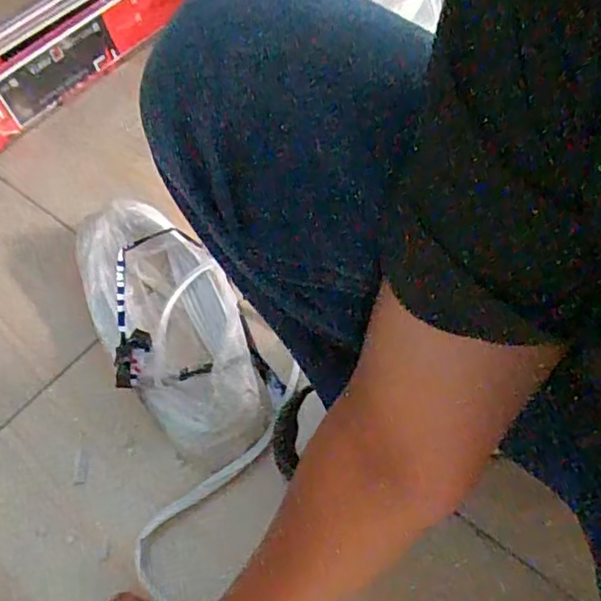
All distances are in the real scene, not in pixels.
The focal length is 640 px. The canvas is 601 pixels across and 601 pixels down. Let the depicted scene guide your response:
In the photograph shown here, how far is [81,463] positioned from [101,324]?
0.160 metres

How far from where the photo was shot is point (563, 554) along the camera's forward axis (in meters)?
0.548

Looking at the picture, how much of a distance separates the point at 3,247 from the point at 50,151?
0.619 feet

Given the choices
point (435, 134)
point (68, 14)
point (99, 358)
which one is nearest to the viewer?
point (435, 134)

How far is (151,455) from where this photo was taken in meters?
0.679

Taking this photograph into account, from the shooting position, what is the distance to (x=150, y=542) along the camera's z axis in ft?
2.043

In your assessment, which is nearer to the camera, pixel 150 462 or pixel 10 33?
pixel 150 462

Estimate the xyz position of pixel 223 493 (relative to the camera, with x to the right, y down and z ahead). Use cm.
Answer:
(-7.9, 19.7, 64.9)

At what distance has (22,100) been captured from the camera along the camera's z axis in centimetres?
94.6

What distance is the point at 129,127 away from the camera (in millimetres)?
1005

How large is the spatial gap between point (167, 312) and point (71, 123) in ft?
1.405

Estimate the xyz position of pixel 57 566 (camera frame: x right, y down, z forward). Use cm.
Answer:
(-23.7, 25.9, 62.1)

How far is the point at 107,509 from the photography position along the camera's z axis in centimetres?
64.8

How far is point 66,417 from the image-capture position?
71.1 centimetres

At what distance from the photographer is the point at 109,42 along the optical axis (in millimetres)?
997

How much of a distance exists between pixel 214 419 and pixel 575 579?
13.98 inches

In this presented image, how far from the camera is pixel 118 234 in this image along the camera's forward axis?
30.51 inches

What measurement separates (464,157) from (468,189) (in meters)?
0.020

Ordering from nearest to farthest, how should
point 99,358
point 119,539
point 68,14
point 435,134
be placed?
point 435,134
point 119,539
point 99,358
point 68,14

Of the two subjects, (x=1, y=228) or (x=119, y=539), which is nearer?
(x=119, y=539)

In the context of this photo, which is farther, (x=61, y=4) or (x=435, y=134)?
(x=61, y=4)

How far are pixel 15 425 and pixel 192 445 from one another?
21.2cm

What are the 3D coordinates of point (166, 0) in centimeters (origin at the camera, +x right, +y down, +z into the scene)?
(-21.9, -49.3, 104.5)
